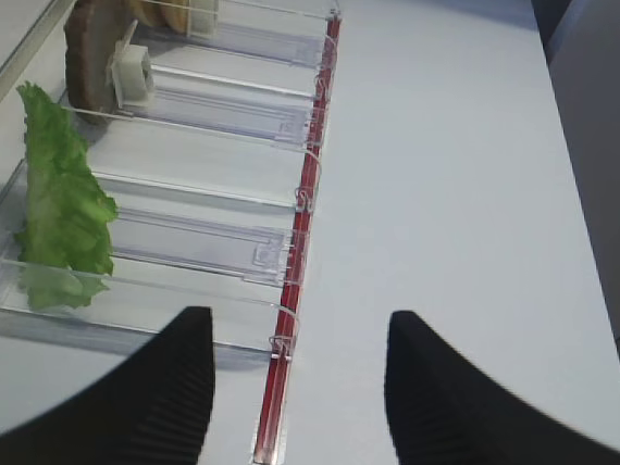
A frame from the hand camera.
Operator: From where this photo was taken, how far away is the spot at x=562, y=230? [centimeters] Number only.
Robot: 41.9
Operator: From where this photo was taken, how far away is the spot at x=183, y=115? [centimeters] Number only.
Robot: 44.2
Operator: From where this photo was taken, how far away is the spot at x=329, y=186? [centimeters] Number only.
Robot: 41.4
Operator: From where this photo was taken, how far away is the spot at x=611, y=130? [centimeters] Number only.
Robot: 73.3
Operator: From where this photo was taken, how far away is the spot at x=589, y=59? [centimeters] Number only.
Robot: 66.0
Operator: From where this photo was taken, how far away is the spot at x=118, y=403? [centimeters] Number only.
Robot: 7.7
